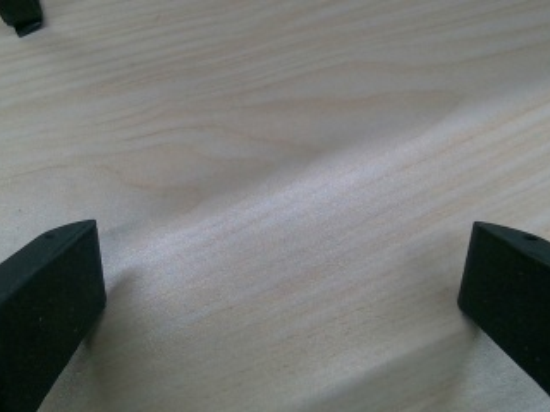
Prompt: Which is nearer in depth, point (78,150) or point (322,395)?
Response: Point (322,395)

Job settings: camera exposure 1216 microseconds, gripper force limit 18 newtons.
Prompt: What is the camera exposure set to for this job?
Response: 1216 microseconds

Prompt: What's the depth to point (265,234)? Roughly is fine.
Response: Approximately 13 cm

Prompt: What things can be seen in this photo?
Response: A light wood-look surface, two dark gripper fingers, and part of a small black object in the top left corner.

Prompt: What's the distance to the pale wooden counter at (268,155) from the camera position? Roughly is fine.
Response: Approximately 15 cm

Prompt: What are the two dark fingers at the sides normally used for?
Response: Gripping and holding objects

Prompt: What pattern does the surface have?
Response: Wavy wood grain lines

